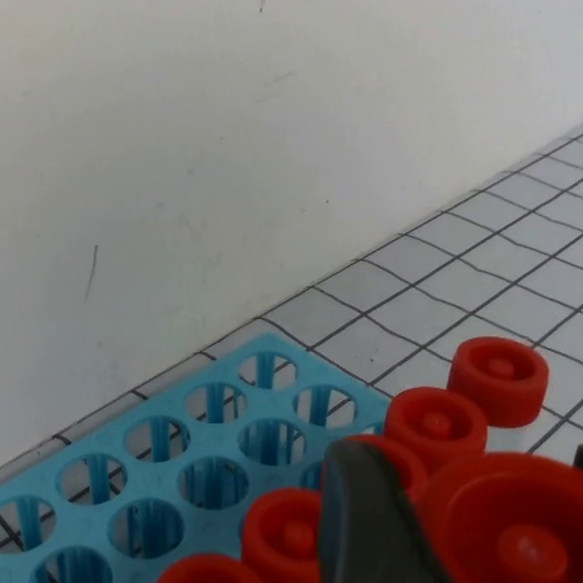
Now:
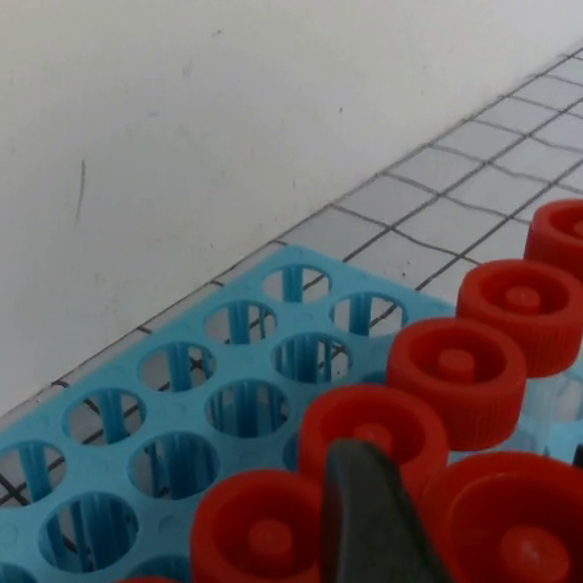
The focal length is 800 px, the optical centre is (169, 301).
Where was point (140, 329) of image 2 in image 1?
[134, 392]
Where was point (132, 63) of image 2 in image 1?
[141, 170]
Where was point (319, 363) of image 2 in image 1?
[281, 446]
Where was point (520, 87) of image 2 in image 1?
[494, 183]
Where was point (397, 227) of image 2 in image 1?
[370, 314]
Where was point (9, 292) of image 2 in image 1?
[20, 357]
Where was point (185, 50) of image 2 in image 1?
[188, 158]
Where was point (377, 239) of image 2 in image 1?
[350, 325]
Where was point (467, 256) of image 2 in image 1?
[429, 348]
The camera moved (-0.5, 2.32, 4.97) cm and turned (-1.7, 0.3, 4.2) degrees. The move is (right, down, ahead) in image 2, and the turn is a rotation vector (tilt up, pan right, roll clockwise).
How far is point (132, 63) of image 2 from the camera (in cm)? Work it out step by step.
In image 1: (141, 170)
Lens distortion: small
Corrected for the turn = (141, 170) rotated by (1.7, -0.3, -4.2) degrees = (126, 148)
Parallax in y = 148 - 63 = 85 px
Pixels from centre = 148 - 301 = -153 px
Depth = (focal length * move down - pixels from centre * move ahead) / parallax = (800 * 2.32 - (-153) * 4.97) / 85 = (1856 - (-760.41)) / 85 = 2616.41 / 85 = 30.8 cm
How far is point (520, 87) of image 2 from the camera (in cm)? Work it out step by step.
In image 1: (494, 183)
Lens distortion: small
Corrected for the turn = (494, 183) rotated by (1.7, -0.3, -4.2) degrees = (480, 135)
Parallax in y = 135 - 87 = 48 px
Pixels from centre = 135 - 301 = -166 px
Depth = (focal length * move down - pixels from centre * move ahead) / parallax = (800 * 2.32 - (-166) * 4.97) / 48 = (1856 - (-825.02)) / 48 = 2681.02 / 48 = 55.9 cm
